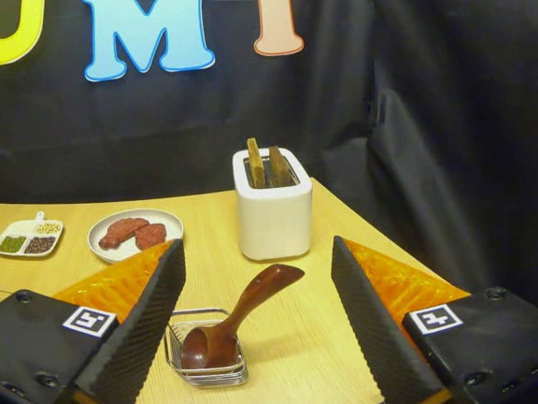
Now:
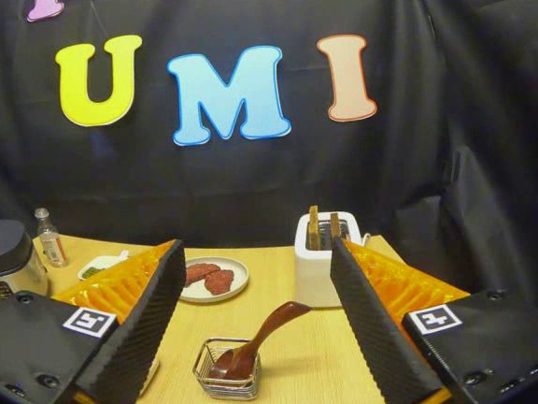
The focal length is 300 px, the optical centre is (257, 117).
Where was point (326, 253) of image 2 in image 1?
[275, 195]
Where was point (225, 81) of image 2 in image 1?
[145, 10]
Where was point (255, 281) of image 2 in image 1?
[191, 235]
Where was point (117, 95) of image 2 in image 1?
[23, 29]
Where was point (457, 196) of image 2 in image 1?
[384, 139]
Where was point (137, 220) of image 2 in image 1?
[45, 172]
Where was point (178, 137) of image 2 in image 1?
[90, 72]
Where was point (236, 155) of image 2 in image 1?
[154, 90]
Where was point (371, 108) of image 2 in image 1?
[298, 43]
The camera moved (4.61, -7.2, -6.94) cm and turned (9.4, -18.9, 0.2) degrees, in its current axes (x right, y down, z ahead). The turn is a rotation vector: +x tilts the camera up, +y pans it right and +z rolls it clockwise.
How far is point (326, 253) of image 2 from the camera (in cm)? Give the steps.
In image 1: (275, 195)
Lens distortion: too large to triangulate
Estimated depth ≈ 44.7 cm
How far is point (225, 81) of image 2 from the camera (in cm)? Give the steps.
In image 1: (145, 10)
Lens distortion: too large to triangulate
Estimated depth ≈ 90.9 cm
